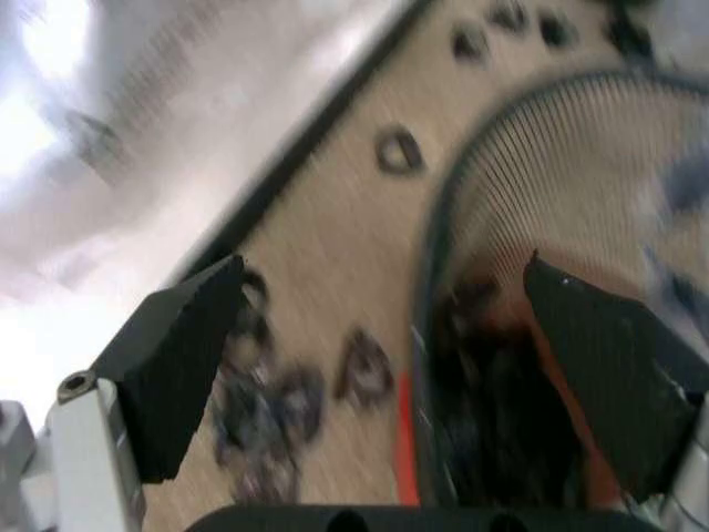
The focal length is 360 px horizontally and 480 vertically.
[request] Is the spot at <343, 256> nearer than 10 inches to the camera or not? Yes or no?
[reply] no
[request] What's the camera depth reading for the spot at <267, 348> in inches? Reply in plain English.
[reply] The spot at <267, 348> sits about 15.9 inches away.
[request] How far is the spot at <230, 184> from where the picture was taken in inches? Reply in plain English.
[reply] About 14.2 inches.
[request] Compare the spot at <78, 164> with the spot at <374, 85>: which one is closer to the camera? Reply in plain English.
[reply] The closer one is the spot at <78, 164>.
